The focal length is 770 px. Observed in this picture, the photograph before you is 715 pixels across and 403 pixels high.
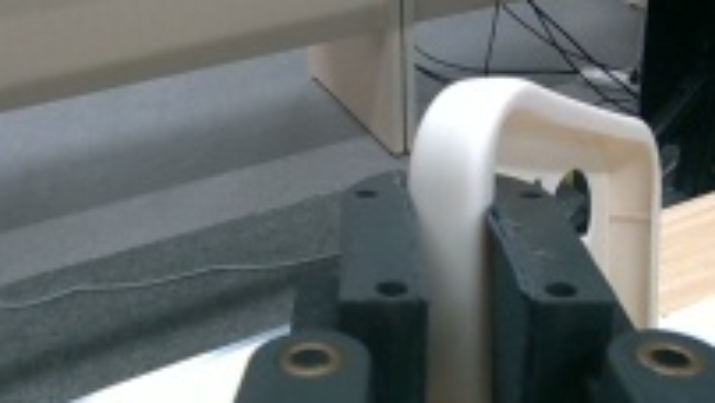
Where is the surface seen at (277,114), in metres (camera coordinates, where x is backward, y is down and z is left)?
(-1.791, -0.203, 0.185)

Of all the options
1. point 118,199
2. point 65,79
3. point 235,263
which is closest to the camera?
point 65,79

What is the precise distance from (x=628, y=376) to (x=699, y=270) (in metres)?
0.388

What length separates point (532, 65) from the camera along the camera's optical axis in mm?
1732

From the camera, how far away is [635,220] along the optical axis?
0.613 ft

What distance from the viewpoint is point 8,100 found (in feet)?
3.733

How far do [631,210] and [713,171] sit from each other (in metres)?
1.221

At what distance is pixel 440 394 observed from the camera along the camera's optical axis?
9.6 centimetres

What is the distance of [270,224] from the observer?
1.428 meters

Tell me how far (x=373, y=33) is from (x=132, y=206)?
59.2 centimetres

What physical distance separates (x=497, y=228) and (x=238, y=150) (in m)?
1.610

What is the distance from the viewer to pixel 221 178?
5.190ft

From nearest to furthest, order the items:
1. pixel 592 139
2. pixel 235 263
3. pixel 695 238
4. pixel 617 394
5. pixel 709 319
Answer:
pixel 617 394 → pixel 592 139 → pixel 709 319 → pixel 695 238 → pixel 235 263

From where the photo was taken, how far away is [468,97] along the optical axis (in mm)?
109

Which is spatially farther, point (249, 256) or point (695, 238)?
point (249, 256)

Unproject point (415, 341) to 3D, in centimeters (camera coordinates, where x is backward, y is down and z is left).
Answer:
(-7.9, 1.4, -0.6)

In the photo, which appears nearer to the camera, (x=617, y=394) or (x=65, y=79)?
(x=617, y=394)

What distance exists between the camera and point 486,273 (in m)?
0.095

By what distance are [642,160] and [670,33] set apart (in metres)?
1.172

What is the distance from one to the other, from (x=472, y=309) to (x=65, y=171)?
5.630 ft

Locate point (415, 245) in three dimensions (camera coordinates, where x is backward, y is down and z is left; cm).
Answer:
(-9.0, 0.5, -0.7)

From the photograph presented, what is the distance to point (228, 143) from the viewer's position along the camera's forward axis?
5.611ft
